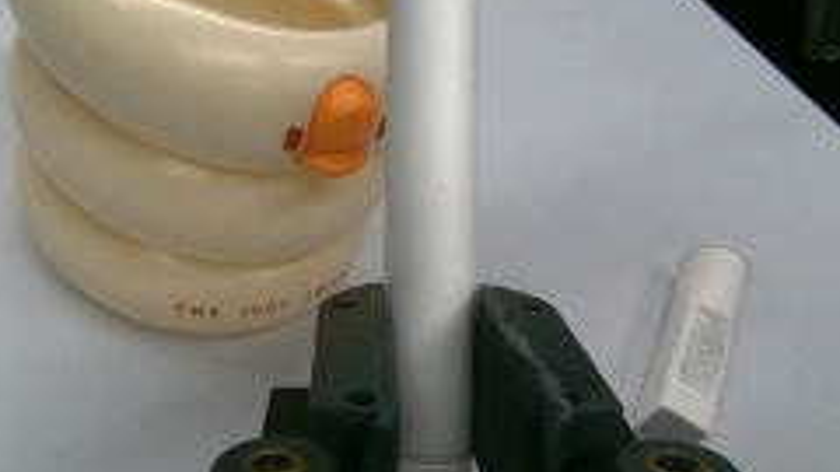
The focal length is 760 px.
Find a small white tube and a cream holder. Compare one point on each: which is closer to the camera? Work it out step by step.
Small white tube: at (673, 407), depth ≈ 23.9 cm
Cream holder: at (201, 47), depth ≈ 14.4 cm
Depths: 14.4 < 23.9
Closer to the camera: cream holder
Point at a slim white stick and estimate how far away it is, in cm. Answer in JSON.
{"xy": [425, 365], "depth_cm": 9.5}
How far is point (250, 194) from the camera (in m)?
0.170
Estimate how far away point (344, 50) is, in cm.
15.4
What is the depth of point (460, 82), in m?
0.090
